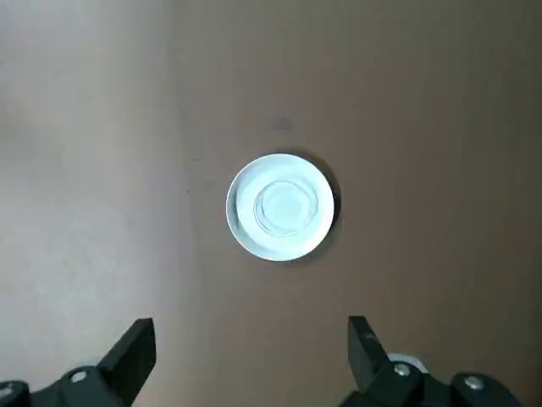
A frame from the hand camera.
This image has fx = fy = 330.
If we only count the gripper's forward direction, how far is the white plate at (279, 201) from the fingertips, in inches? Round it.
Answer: 17 inches
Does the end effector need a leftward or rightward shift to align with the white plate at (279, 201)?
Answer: right
